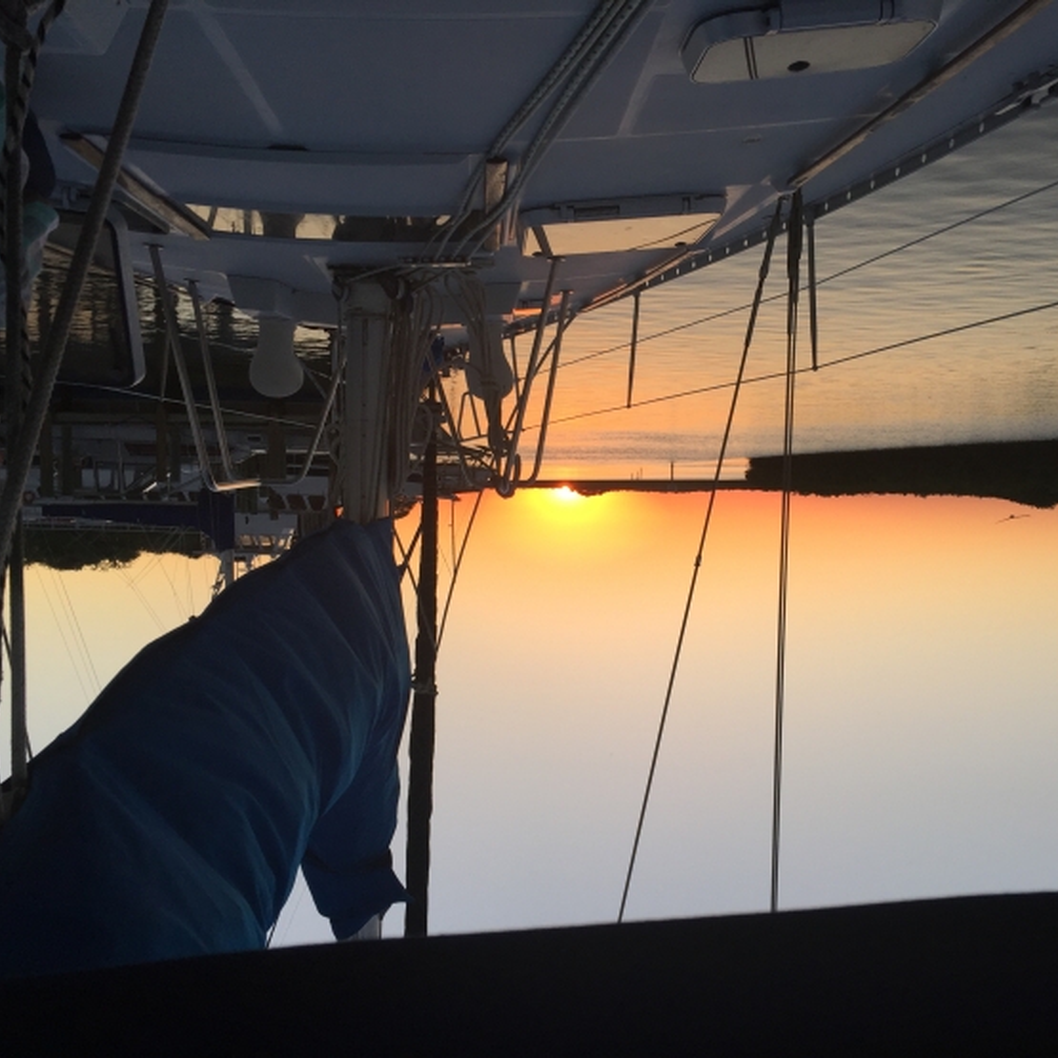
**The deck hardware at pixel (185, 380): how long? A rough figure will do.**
83 cm.

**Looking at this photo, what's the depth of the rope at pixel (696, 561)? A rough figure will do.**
482 cm.

